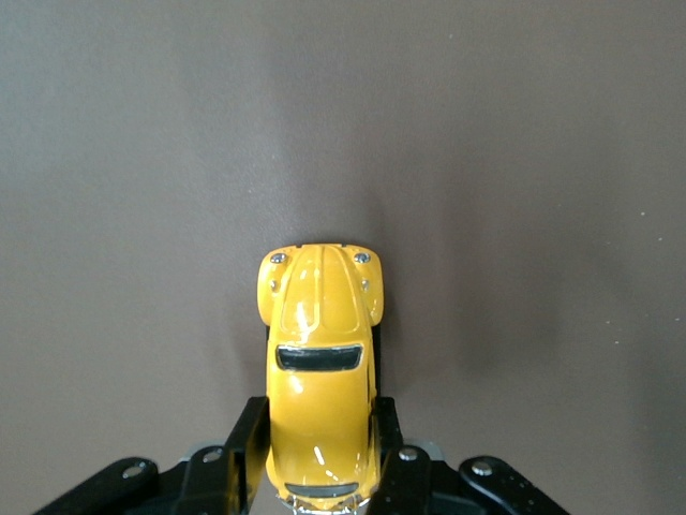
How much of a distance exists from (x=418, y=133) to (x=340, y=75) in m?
0.039

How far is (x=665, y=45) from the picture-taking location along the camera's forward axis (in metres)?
0.164

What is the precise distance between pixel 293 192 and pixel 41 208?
0.354 ft

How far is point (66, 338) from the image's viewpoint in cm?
18.1

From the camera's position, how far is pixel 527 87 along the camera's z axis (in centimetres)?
16.6

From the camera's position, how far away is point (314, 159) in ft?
0.561

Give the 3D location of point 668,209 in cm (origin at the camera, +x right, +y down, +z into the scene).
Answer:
(13.3, -2.2, 17.0)

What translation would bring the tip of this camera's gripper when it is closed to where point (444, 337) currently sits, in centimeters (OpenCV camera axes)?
(5.2, -3.0, 1.3)

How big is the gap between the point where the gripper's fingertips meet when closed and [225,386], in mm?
47

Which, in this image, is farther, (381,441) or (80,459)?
(80,459)

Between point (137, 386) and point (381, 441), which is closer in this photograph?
point (381, 441)

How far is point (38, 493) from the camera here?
0.188 meters

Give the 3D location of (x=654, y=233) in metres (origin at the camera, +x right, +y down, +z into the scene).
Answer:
(0.128, -0.012, 0.172)

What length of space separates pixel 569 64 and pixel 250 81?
0.129 meters

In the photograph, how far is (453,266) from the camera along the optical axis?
0.571 ft

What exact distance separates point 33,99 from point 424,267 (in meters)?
0.177

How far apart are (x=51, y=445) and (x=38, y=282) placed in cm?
7.4

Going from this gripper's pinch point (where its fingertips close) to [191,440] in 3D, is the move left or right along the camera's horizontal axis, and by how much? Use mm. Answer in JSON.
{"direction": "left", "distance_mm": 59}

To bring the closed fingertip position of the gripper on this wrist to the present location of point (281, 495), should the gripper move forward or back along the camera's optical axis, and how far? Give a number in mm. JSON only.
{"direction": "back", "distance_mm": 24}

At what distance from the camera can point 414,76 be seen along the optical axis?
0.167 m

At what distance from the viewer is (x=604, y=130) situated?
168 millimetres

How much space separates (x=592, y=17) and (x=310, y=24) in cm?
11.2

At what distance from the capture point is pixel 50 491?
0.188 m

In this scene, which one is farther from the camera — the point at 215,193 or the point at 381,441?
the point at 215,193

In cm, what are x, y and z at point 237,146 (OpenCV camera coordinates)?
(-4.5, -4.8, 17.1)
